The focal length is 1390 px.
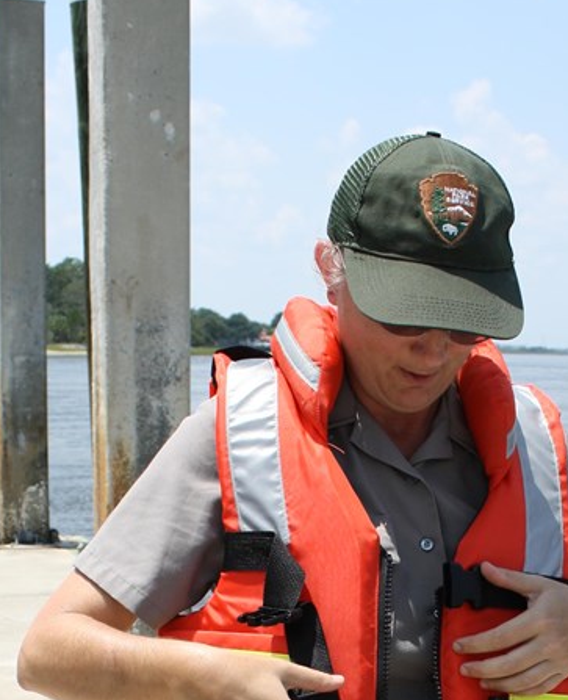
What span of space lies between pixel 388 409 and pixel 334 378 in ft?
0.29

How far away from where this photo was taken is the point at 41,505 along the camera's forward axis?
10576mm

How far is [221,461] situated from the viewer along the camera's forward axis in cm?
163

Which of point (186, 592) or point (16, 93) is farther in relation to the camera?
point (16, 93)

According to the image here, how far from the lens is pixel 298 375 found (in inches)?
67.3

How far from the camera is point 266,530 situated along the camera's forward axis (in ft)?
5.23

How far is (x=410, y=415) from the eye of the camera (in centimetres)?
176

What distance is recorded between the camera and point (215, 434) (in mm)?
1663

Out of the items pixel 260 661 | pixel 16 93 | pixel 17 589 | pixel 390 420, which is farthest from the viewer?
pixel 16 93

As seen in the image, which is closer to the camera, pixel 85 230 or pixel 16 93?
pixel 85 230

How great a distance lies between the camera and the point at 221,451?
5.36ft

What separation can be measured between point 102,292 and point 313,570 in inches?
163

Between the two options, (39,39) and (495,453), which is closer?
(495,453)

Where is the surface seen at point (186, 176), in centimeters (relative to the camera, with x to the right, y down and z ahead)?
(-39, -70, 571)

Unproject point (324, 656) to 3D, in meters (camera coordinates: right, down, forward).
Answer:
(0.05, 0.35, 1.56)

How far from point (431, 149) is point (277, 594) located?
55 cm

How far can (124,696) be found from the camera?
153 centimetres

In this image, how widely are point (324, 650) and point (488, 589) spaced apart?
205 mm

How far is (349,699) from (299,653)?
0.08 metres

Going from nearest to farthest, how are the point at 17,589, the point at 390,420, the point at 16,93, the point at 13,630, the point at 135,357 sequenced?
the point at 390,420, the point at 135,357, the point at 13,630, the point at 17,589, the point at 16,93

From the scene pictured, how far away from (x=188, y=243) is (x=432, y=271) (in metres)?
4.17

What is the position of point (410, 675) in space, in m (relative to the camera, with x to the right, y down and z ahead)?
(0.15, 0.38, 1.63)

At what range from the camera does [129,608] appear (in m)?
1.59
